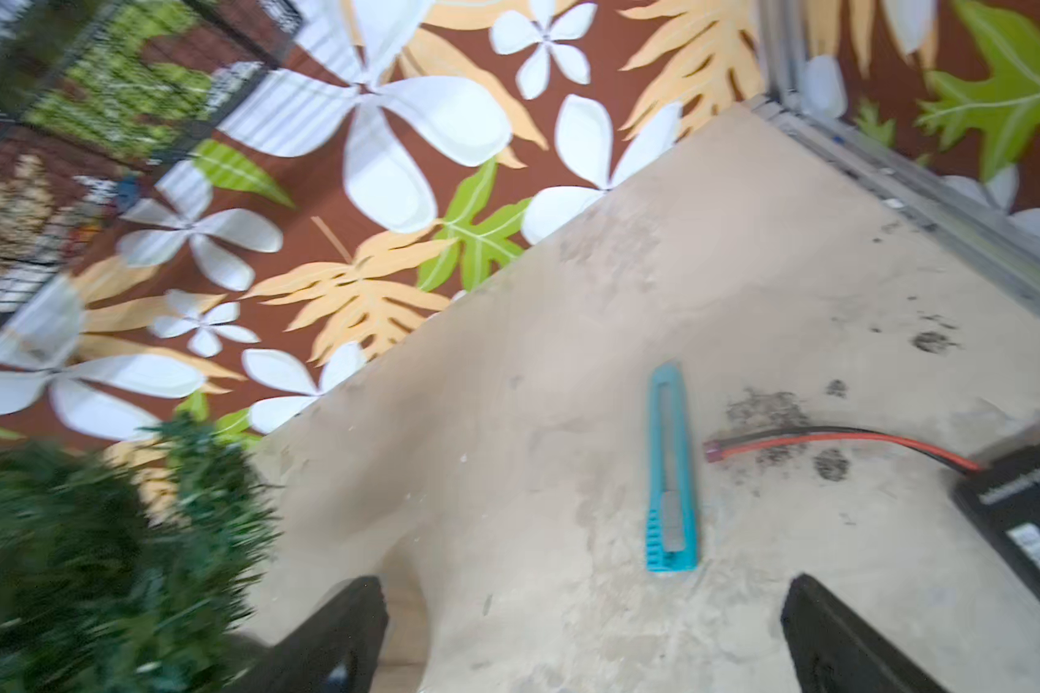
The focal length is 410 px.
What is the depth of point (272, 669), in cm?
6.7
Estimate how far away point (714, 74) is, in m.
0.459
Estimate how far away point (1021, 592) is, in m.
0.191
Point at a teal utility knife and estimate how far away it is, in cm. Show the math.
Pixel: (671, 526)
Edges: (666, 363), (672, 571)
Span in pixels = sqrt((672 - 666)^2 + (571 - 363)^2) = 208 px
Physical span: about 14.1 cm
Depth = focal length * physical span / span in pixels = 410 * 14.1 / 208 = 27.8 cm
